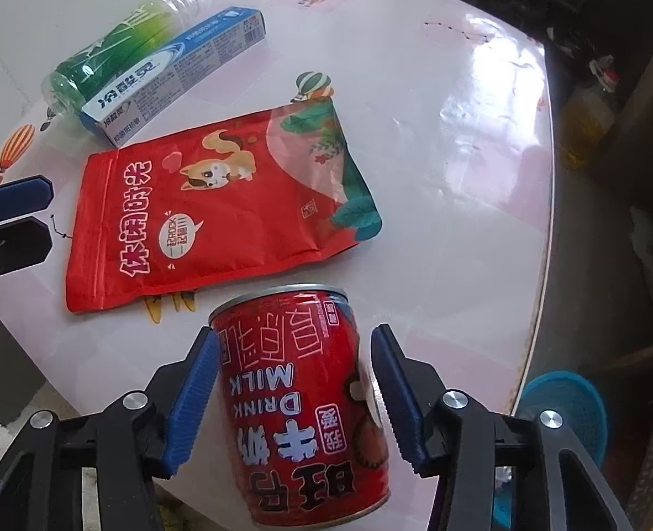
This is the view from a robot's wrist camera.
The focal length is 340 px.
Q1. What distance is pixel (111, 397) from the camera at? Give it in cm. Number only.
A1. 15.9

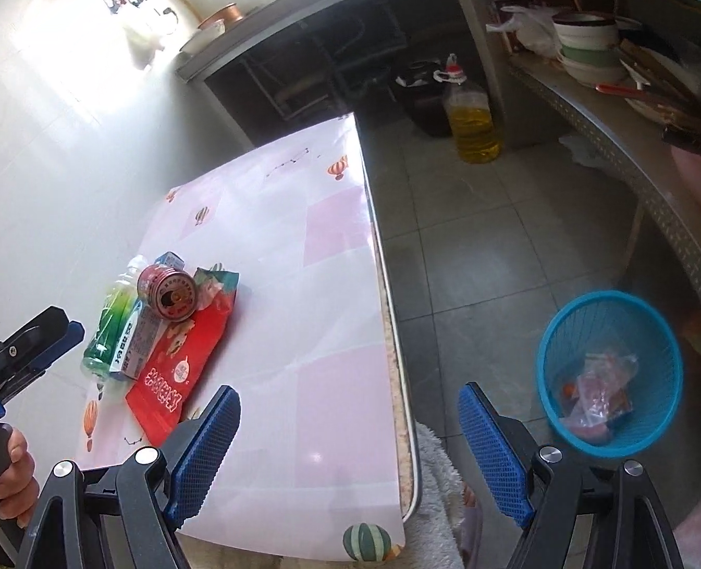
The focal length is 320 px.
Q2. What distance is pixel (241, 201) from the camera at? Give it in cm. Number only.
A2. 47.4

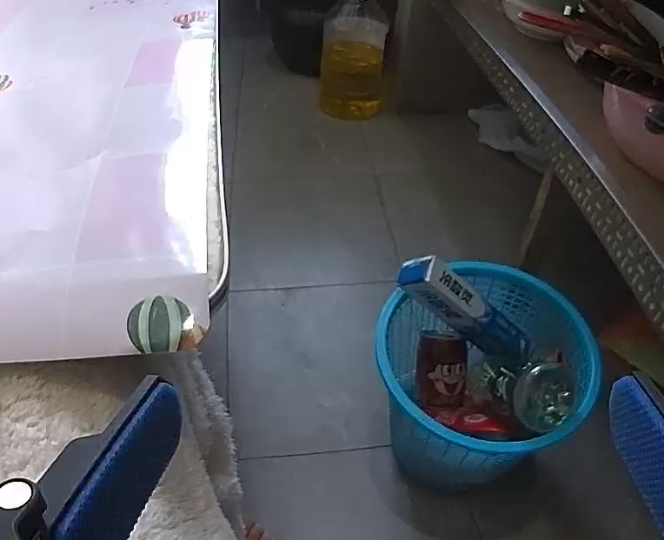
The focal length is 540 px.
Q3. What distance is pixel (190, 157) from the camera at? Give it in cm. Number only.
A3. 33.8

